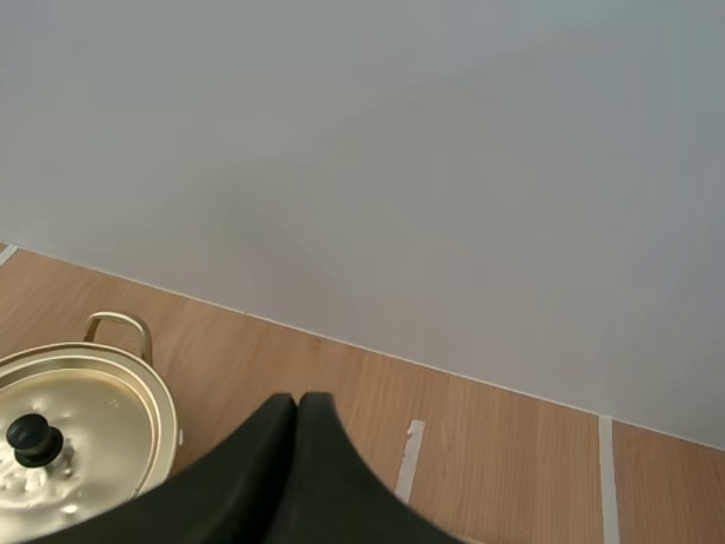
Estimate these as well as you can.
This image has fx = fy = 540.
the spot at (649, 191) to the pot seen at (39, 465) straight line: 0.407 metres
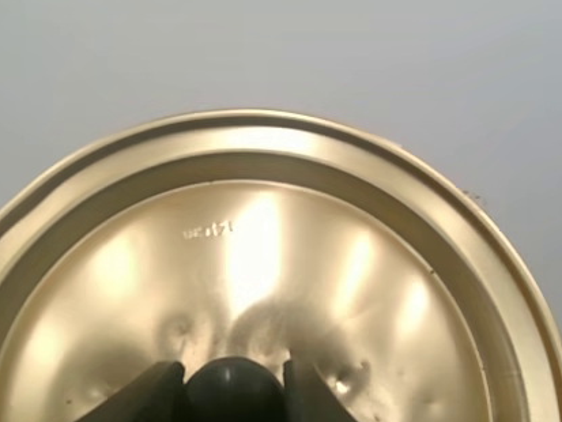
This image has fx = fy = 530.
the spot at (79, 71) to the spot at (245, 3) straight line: 0.122 metres
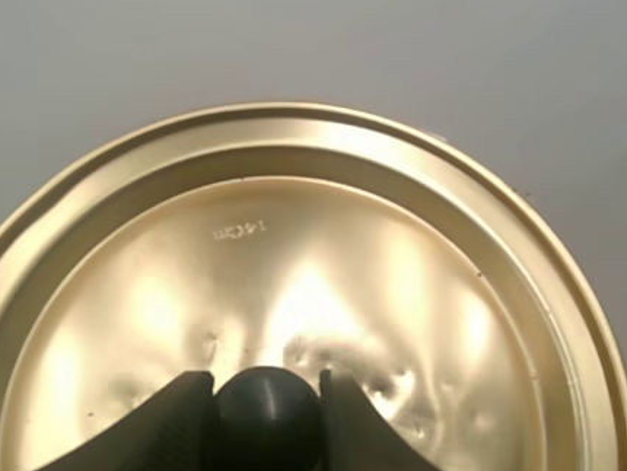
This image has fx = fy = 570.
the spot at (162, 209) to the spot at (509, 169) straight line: 0.270 metres
